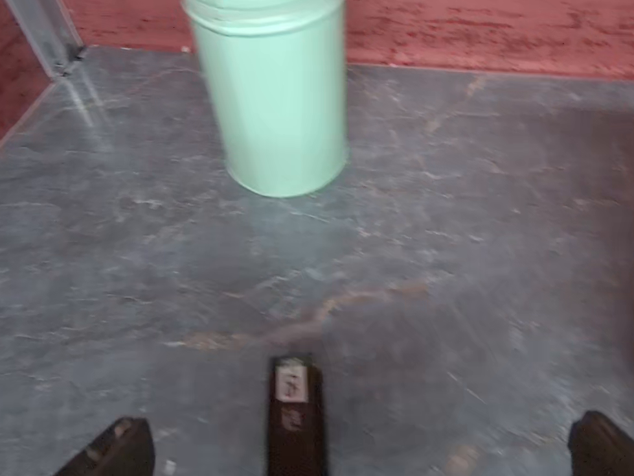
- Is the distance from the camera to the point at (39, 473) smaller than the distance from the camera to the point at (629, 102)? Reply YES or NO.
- YES
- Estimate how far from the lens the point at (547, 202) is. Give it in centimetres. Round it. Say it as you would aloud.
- thirty-three centimetres
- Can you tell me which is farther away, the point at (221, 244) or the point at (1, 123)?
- the point at (1, 123)
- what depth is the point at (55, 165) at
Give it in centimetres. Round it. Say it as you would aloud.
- thirty-nine centimetres
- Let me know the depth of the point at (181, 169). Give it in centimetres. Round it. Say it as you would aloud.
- thirty-eight centimetres
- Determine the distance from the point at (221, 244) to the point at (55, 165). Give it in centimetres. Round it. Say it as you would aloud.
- seventeen centimetres
